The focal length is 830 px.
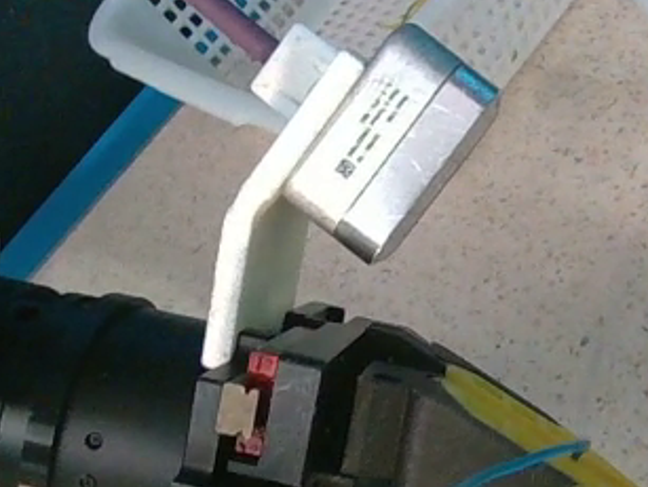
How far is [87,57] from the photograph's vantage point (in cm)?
67.8

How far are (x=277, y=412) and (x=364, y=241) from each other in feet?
0.124

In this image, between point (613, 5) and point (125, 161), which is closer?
point (613, 5)

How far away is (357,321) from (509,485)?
5.6cm

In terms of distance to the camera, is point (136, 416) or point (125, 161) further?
point (125, 161)

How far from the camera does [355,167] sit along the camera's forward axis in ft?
0.533

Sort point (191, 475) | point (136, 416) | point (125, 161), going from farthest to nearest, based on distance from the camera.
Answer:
point (125, 161) → point (136, 416) → point (191, 475)

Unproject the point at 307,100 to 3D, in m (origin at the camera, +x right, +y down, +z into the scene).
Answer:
(-0.003, -0.027, 0.164)

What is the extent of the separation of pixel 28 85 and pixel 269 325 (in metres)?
0.536

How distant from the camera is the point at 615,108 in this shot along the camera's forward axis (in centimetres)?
42.0

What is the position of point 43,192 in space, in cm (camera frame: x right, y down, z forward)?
(-22.3, -3.8, 69.4)

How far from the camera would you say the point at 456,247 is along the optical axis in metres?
0.424

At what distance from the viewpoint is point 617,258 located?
0.369 m

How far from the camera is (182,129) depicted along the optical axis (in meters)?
0.625

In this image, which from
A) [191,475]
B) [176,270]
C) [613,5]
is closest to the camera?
[191,475]

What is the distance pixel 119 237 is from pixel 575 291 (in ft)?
1.108

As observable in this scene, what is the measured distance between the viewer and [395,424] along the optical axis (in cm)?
15.8

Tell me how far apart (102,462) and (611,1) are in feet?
1.322

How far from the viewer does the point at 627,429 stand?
320 millimetres

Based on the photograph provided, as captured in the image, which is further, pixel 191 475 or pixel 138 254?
pixel 138 254

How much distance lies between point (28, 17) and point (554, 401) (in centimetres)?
48.9

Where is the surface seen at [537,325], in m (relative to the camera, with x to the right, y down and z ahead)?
(0.098, 0.038, 0.372)

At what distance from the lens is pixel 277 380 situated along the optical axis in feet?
0.484
